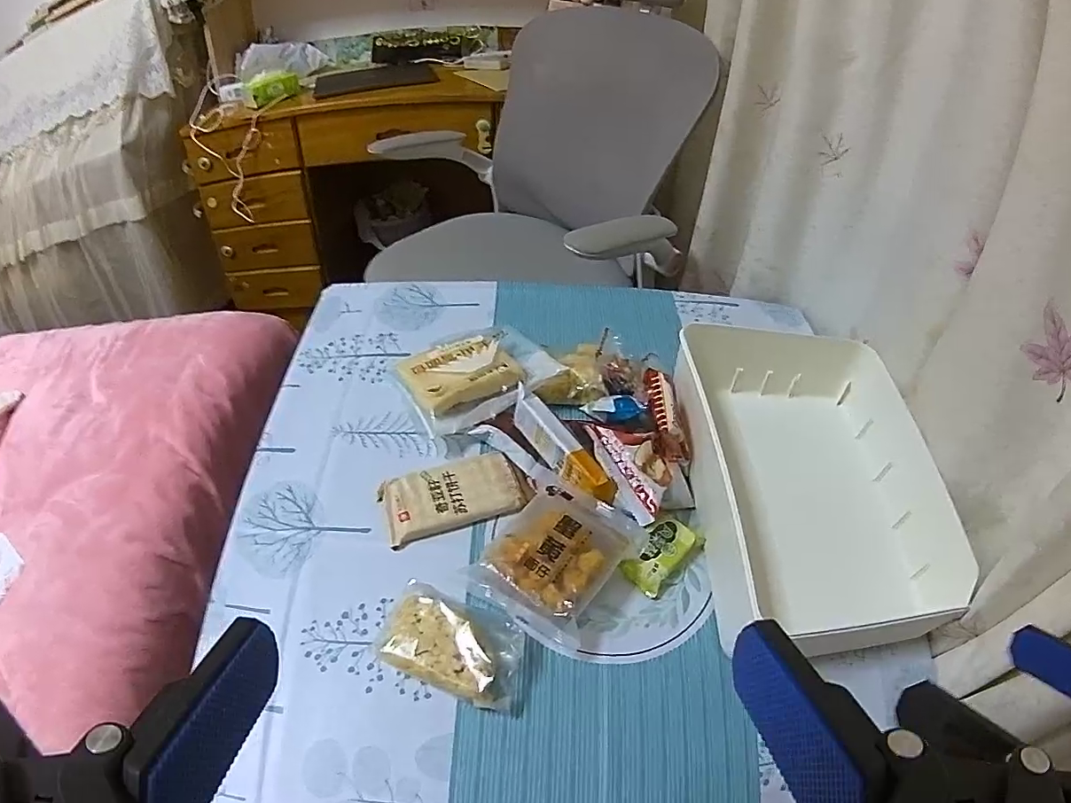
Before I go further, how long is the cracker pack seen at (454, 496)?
Approx. 0.125 meters
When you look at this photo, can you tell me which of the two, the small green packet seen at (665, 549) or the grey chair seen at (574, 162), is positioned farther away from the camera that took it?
The grey chair
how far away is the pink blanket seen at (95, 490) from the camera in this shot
Approx. 0.624 meters
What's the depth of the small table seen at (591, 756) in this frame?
Approx. 0.347 meters
